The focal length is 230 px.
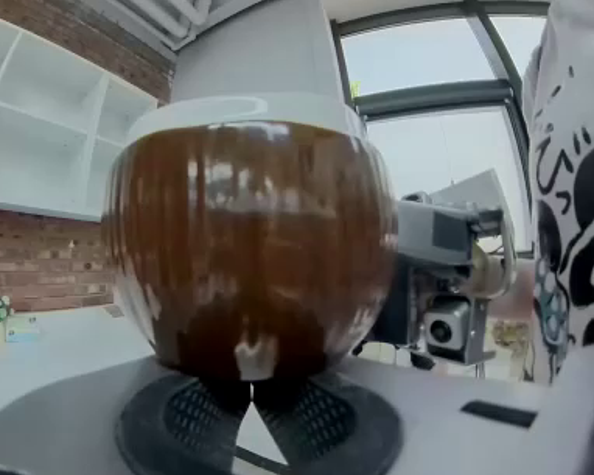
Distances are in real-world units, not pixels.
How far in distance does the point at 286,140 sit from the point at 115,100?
135.5cm

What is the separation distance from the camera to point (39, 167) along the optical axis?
603mm

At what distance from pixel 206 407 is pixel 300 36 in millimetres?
1535

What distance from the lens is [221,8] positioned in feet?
3.767

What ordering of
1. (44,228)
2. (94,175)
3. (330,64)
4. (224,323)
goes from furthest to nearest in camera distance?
(330,64)
(94,175)
(44,228)
(224,323)

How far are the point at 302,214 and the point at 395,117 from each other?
4.607ft

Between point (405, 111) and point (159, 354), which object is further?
point (405, 111)

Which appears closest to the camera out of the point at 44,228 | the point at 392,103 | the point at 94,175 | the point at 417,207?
the point at 417,207

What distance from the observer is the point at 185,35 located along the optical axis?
1.120m

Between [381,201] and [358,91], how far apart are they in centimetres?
146.4

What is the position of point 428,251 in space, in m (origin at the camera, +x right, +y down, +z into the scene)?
(0.071, 0.008, 0.123)

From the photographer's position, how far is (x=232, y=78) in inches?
47.12

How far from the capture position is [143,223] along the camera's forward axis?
0.058m

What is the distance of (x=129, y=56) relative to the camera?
3.327 feet

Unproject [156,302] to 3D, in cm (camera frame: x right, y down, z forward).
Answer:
(-4.2, 2.1, 6.3)

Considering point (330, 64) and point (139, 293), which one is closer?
point (139, 293)

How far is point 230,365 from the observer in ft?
0.232

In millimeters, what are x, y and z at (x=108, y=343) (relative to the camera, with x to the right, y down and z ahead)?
(-678, 416, 661)

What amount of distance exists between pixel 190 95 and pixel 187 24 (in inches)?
19.93

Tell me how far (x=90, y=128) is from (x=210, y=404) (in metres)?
1.098

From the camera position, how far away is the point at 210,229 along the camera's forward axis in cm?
5.8

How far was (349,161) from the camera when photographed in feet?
0.231

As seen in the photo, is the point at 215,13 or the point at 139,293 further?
the point at 215,13
